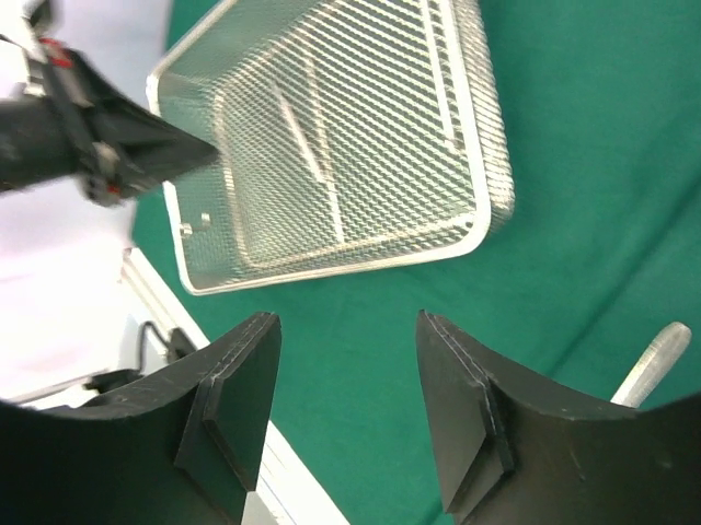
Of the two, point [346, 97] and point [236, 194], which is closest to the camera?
Should be point [346, 97].
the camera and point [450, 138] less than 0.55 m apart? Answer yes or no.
yes
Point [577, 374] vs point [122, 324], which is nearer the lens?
Point [577, 374] is closest.
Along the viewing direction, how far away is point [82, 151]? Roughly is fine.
0.28 m, roughly.
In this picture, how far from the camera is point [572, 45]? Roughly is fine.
Maybe 0.26 m.
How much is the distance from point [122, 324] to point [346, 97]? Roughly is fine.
It comes to 0.63 m.
